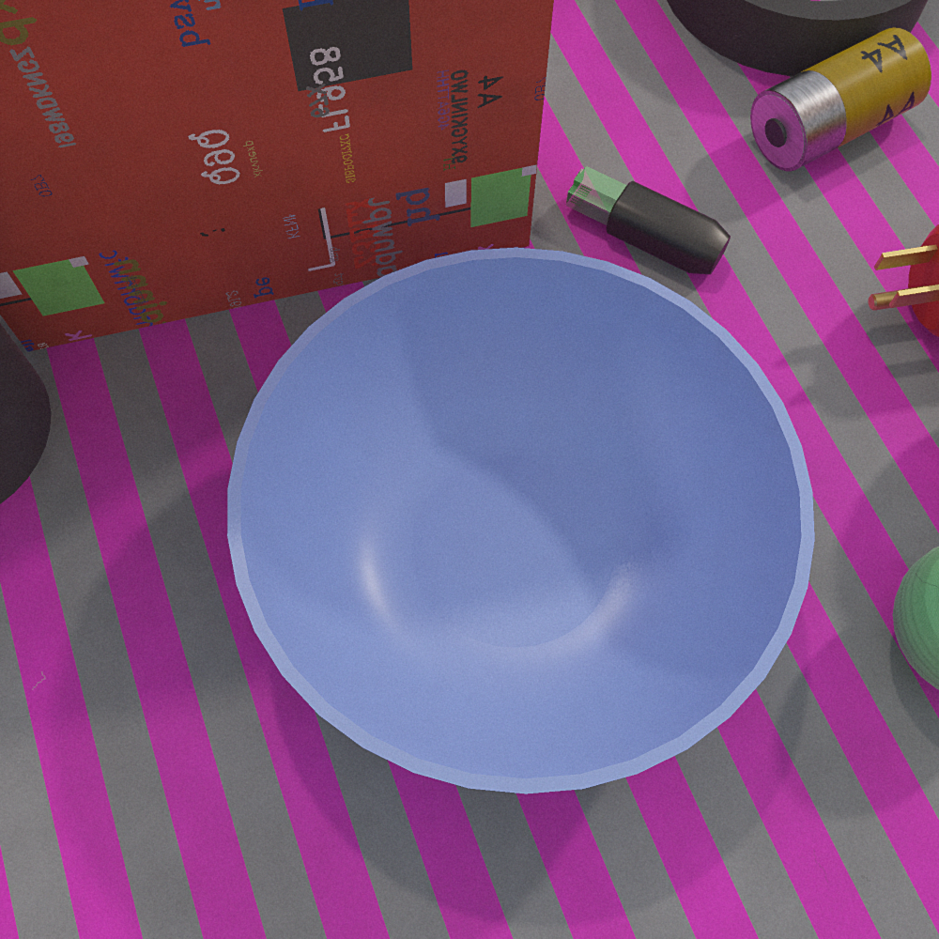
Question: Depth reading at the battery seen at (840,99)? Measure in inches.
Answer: 12.5 inches

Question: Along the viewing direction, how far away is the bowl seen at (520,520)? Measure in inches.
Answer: 11.1 inches

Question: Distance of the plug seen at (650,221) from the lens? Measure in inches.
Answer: 12.2 inches

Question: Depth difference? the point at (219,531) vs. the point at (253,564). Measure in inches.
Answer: 1.8 inches

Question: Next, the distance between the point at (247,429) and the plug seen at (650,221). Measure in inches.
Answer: 5.5 inches

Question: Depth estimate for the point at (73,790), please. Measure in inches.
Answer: 10.1 inches

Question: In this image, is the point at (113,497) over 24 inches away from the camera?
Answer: no

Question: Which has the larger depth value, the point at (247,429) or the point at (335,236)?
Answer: the point at (335,236)

